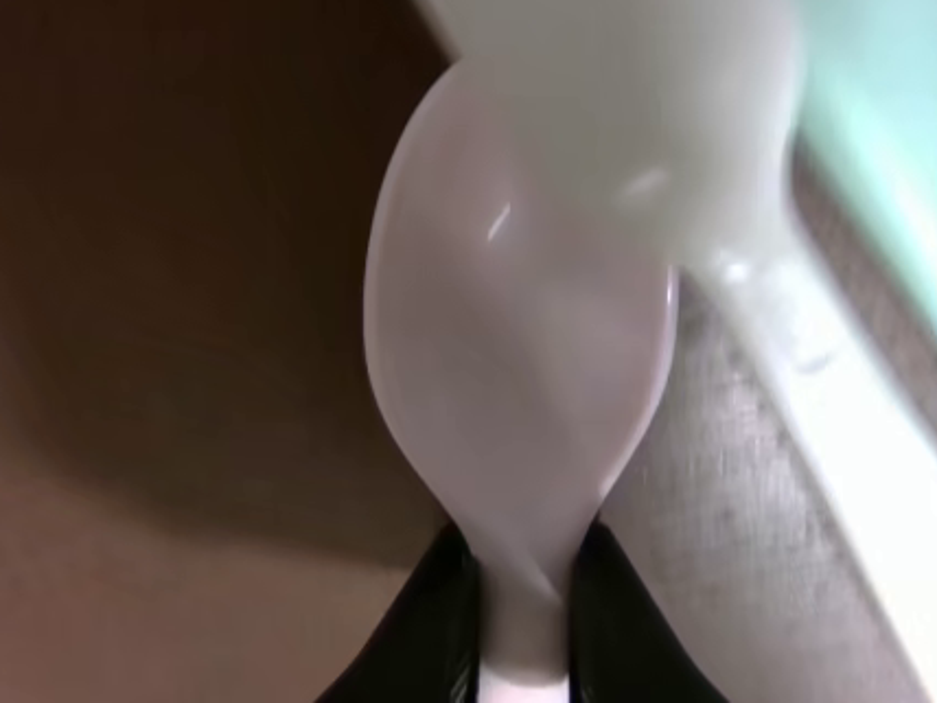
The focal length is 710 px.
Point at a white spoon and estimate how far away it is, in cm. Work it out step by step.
Position in the image: (517, 312)
Edges: (368, 359), (644, 429)
Size in the image = sqrt((644 - 368)**2 + (429 - 359)**2) = 285 px
Physical size ~ 3.3 cm
Distance from the camera = focal length * physical size / size in the image = 710 * 3.3 / 285 = 8.2 cm
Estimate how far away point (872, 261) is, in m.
0.075
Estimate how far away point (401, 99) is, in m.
0.070
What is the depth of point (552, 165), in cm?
7.1
